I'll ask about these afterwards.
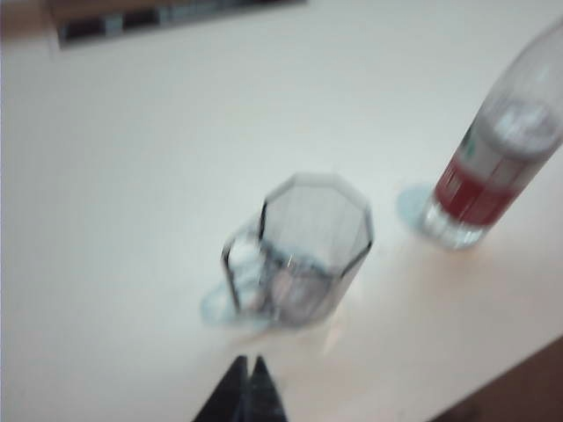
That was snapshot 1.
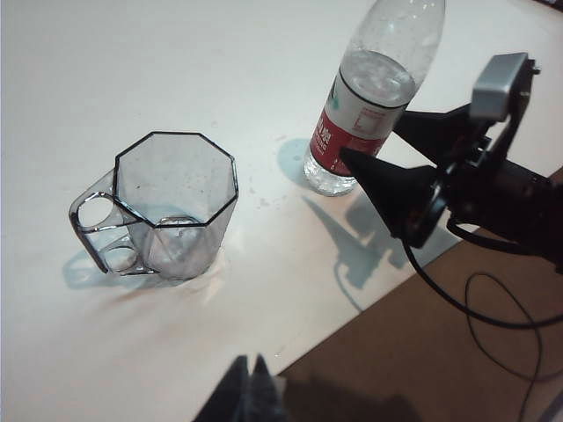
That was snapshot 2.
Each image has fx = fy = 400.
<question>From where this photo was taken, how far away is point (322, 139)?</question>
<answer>Depth: 14.1 inches.</answer>
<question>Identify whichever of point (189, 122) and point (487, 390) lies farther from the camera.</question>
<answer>Point (189, 122) is the more distant one.</answer>
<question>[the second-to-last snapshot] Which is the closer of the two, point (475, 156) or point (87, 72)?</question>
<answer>That's point (475, 156).</answer>
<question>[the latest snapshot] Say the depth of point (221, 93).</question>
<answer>I'd say 17.9 inches.</answer>
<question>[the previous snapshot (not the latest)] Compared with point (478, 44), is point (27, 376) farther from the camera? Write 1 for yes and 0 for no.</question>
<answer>0</answer>
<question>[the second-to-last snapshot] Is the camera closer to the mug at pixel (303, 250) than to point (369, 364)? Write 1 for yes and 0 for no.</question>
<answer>0</answer>
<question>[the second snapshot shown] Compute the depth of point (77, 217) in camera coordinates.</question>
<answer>Approximately 9.6 inches.</answer>
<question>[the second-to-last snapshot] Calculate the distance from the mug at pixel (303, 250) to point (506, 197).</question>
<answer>My estimate is 7.0 inches.</answer>
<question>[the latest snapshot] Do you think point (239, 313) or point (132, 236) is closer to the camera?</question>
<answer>It's point (132, 236).</answer>
